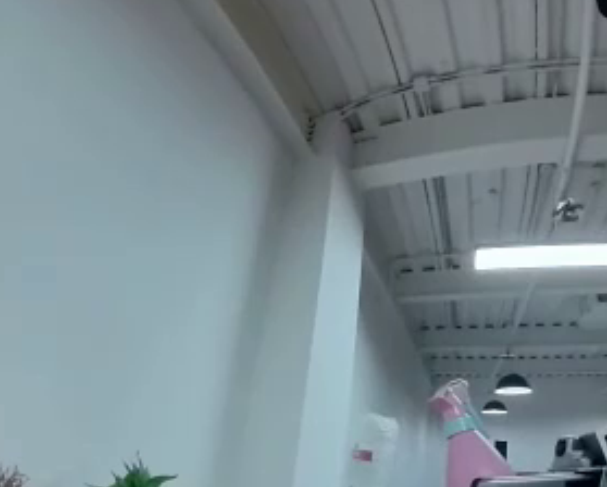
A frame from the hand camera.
How big is the depth gap between the surface at (x=479, y=177) and the surface at (x=344, y=153)?
a. 0.45 m
b. 3.54 m
c. 0.90 m
d. 1.78 m
a

How big is the depth gap between the surface at (x=388, y=475) and the surface at (x=57, y=242)?
a. 2.27 m
b. 1.04 m
b

How big is the depth gap between the surface at (x=462, y=233) and the surface at (x=220, y=416)?
a. 0.70 m
b. 2.45 m
c. 1.31 m
d. 0.38 m
b

Can you tell how far the surface at (x=177, y=327) is from the camera?
a. 0.26 m
b. 0.55 m
c. 1.16 m
c

